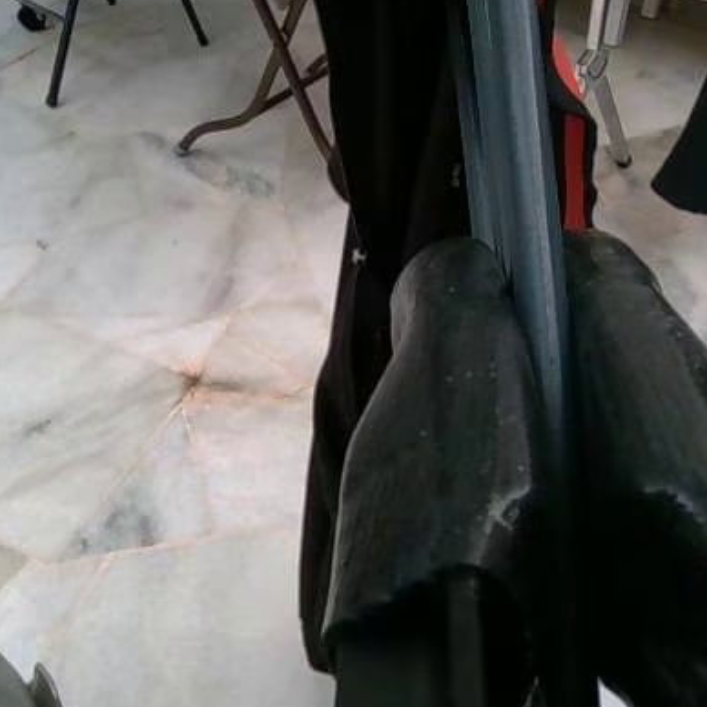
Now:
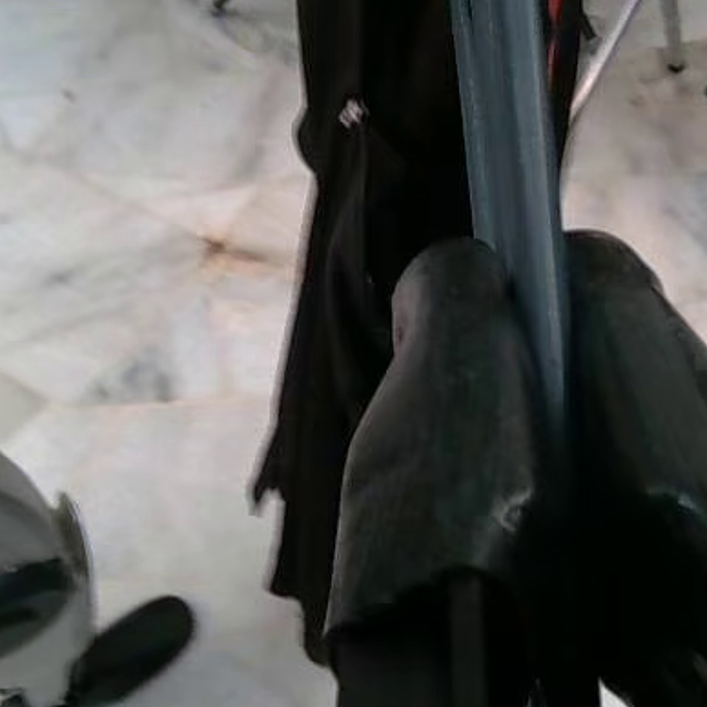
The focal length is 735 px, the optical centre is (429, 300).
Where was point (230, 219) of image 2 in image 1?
[205, 351]
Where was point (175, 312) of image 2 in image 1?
[155, 451]
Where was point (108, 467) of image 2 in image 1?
[91, 622]
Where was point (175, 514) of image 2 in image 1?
[164, 666]
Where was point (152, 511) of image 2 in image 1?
[139, 664]
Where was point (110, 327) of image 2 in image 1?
[89, 473]
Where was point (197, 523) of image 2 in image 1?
[187, 673]
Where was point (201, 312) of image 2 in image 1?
[181, 448]
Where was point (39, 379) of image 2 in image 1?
[17, 535]
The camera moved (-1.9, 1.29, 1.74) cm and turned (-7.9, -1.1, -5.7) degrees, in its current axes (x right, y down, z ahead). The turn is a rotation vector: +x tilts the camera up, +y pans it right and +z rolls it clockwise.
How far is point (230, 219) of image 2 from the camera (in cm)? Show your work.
In image 1: (205, 351)
Lens distortion: small
With the camera's turn undone = (205, 351) rotated by (7.9, 1.1, 5.7) degrees = (221, 228)
Parallax in x = 221 − 230 = -9 px, too small to triangulate
Depth by eye ≈ 119.6 cm
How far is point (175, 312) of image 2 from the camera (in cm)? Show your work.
In image 1: (155, 451)
Lens distortion: small
With the camera's turn undone = (155, 451) rotated by (7.9, 1.1, 5.7) degrees = (167, 321)
Parallax in y = 321 − 312 = 9 px, too small to triangulate
Depth by eye ≈ 106.6 cm
